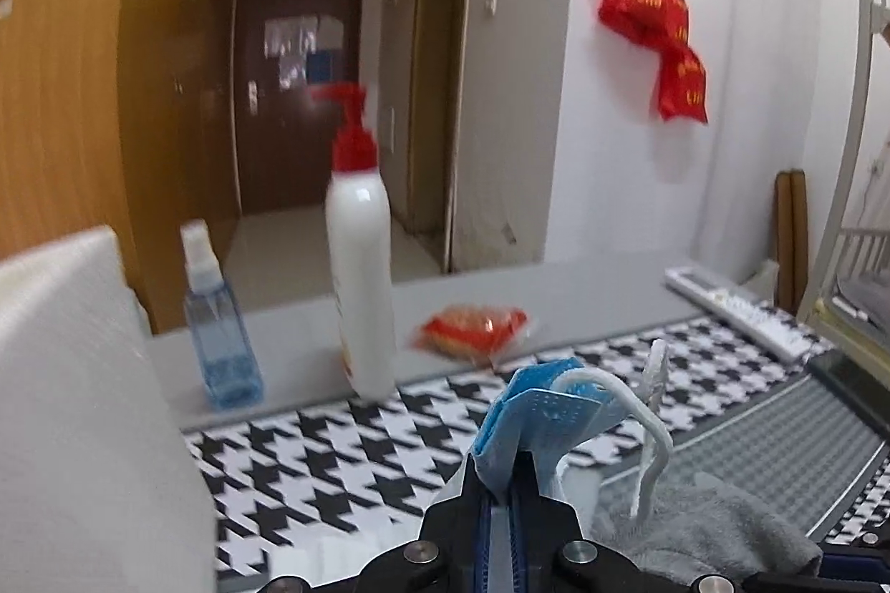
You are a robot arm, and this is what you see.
(1) Distance from camera: which is greater, the red snack packet at column 476, row 330 or the white pump bottle at column 359, row 275?
Solution: The red snack packet, I'd say.
(2) Quick question, how long is the red snack packet at column 476, row 330?
Solution: around 78 millimetres
(3) In this picture, how far from the camera is the small blue spray bottle at column 219, row 332?
Solution: I'd estimate 244 millimetres.
